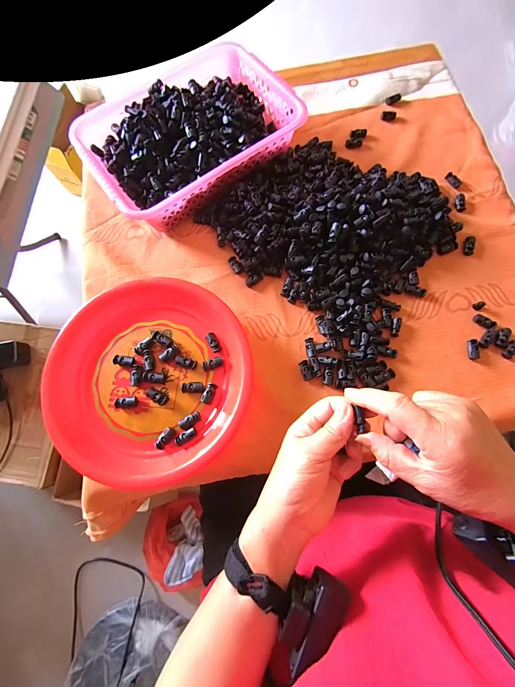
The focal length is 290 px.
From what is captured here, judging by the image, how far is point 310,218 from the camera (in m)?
0.403

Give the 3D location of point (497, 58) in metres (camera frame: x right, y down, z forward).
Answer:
(1.019, -1.209, 1.221)

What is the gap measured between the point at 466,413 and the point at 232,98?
519 millimetres

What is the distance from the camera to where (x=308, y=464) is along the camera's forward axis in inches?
9.68

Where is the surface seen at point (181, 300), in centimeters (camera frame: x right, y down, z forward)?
(-10.5, -6.0, 39.7)

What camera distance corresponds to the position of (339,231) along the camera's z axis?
398mm

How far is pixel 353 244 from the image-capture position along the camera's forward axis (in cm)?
40.5

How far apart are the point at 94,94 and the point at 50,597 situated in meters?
1.658

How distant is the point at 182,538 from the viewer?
0.782 metres

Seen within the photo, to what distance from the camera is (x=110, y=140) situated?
45.0cm

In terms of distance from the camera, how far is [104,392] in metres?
0.378

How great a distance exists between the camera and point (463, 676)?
17.4 cm

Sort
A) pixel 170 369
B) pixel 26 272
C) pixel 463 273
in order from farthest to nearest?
pixel 26 272, pixel 463 273, pixel 170 369

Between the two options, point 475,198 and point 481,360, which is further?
point 475,198

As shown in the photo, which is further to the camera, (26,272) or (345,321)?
(26,272)

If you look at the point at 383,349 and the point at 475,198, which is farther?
the point at 475,198

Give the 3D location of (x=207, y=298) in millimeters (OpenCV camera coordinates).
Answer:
(-67, -60, 385)

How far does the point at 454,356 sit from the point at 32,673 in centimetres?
139.0

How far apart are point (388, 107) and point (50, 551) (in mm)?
1488

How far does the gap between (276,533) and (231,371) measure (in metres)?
0.189

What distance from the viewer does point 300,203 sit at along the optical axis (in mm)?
419

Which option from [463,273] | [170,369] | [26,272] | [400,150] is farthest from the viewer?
[26,272]

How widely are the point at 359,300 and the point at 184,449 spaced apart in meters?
0.305
